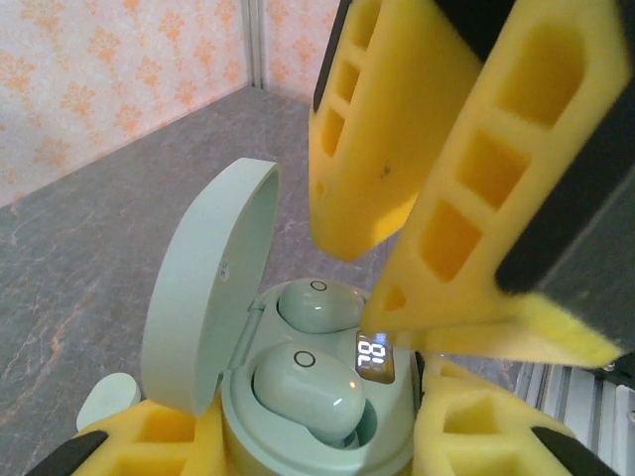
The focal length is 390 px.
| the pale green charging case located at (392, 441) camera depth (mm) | 67 |
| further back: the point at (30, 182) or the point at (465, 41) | point at (30, 182) |
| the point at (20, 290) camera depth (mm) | 459 |
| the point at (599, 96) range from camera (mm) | 39 |
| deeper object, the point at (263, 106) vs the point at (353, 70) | point at (263, 106) |
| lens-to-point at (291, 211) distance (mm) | 582 |
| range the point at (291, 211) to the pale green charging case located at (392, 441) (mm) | 523 |
